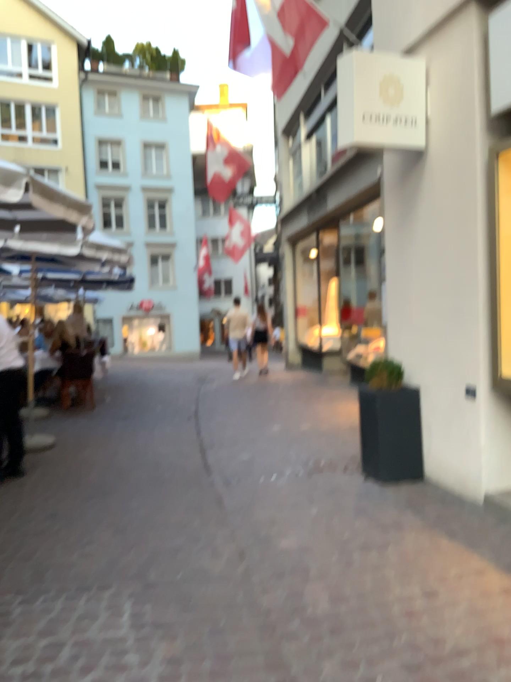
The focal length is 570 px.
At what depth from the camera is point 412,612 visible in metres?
2.47

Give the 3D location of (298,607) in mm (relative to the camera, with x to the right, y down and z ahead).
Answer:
(198, 1236, 2592)

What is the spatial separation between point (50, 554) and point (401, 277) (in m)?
3.15

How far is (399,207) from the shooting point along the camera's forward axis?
452cm

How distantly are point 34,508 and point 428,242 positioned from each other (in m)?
3.31

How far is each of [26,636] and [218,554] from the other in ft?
3.55

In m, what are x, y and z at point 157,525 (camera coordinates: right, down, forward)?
(-0.61, 1.20, 3.59)

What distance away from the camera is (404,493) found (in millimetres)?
3986

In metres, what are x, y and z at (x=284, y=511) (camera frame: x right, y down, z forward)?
(0.20, 1.17, 3.76)

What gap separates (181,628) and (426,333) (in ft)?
8.88

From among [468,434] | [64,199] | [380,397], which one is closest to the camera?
[64,199]

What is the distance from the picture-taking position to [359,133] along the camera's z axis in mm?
3844

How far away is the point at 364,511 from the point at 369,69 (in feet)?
9.49

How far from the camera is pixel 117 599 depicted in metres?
2.68

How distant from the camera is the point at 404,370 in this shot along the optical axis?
15.3 feet

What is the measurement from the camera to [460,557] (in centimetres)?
295

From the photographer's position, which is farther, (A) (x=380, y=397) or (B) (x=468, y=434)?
(A) (x=380, y=397)

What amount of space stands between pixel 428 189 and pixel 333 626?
2.92 metres

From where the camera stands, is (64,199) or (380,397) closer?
(64,199)

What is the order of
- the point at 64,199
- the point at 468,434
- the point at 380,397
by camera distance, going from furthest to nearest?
the point at 380,397 > the point at 468,434 > the point at 64,199

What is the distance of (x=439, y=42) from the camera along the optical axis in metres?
3.89

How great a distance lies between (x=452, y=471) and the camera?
12.9 feet
